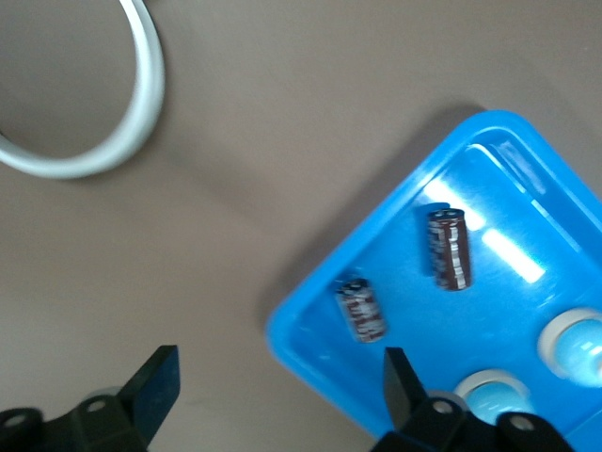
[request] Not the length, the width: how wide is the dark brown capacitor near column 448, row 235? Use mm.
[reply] It's about 27 mm across.
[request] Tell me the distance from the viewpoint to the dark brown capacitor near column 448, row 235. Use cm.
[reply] It's 27.6 cm away.
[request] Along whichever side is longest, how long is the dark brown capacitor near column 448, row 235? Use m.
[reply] 0.064 m, roughly.
